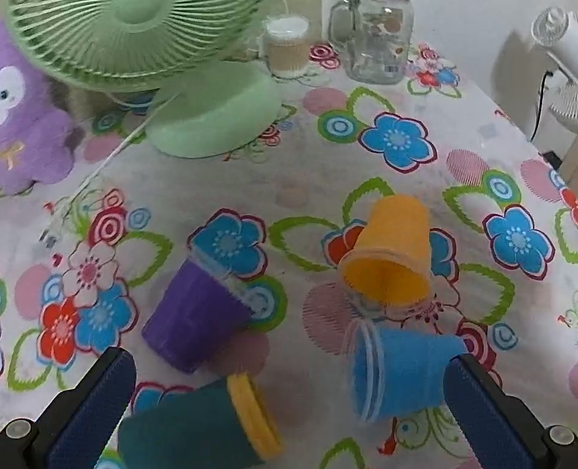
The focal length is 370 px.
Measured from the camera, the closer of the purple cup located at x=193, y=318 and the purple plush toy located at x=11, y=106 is the purple cup.
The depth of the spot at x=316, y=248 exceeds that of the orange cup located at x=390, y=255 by 9 centimeters.
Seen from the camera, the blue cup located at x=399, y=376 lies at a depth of 21 centimeters.
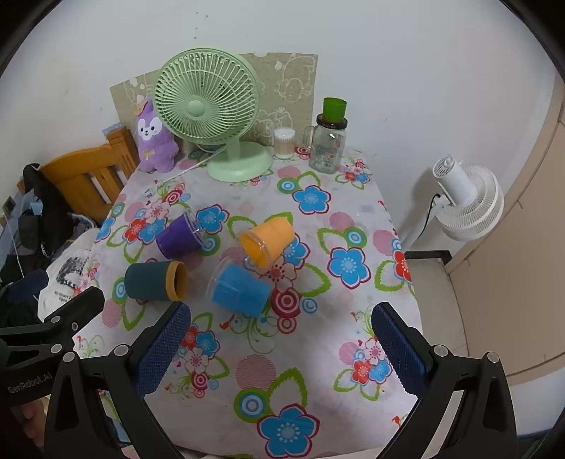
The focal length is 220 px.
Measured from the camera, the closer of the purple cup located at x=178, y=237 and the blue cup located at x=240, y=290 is the blue cup.
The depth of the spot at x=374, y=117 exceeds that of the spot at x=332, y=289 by 17 centimeters.
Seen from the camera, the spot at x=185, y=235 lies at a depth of 34 centimeters.
